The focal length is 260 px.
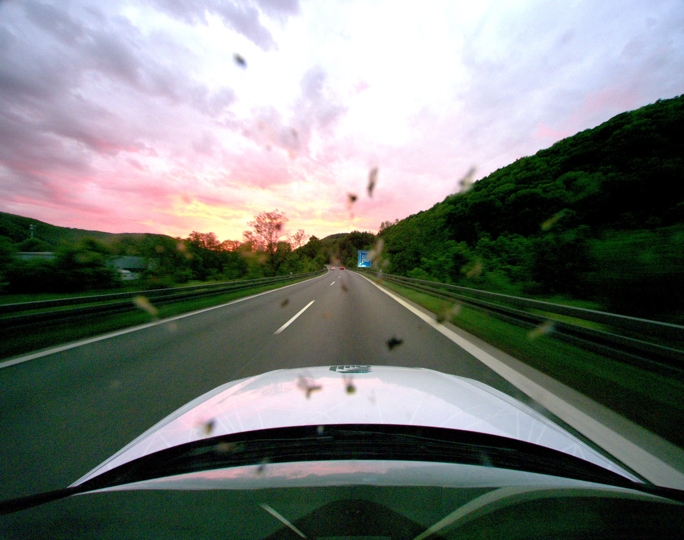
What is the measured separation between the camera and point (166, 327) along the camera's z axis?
7132 mm

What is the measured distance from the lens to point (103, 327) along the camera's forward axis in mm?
6713

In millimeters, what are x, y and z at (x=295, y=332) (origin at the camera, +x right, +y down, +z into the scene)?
(-1278, 1565, 6325)

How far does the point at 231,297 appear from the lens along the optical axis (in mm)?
14026

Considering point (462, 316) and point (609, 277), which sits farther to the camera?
point (609, 277)

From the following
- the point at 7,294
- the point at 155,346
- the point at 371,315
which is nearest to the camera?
the point at 155,346

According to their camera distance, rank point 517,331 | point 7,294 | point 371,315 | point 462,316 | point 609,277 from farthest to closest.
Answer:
point 7,294 → point 609,277 → point 371,315 → point 462,316 → point 517,331

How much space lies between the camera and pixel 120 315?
7622 millimetres

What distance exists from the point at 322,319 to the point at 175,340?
12.3ft

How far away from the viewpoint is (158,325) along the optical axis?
7454mm

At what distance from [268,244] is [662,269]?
4830 cm

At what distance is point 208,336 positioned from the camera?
19.9 ft

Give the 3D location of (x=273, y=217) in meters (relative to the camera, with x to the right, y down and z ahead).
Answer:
(-13.79, -9.46, 48.19)

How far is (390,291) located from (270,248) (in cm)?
3754

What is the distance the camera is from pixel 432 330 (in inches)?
246

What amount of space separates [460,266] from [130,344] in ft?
69.0

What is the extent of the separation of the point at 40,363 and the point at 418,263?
1655 inches

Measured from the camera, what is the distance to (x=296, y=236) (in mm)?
51952

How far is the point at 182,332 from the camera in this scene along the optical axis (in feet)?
21.4

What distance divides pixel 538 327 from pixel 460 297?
3372 mm

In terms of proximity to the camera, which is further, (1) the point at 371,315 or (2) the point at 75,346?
(1) the point at 371,315

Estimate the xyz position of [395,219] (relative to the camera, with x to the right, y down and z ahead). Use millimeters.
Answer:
(8173, -8058, 42486)

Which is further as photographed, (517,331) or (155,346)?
(155,346)
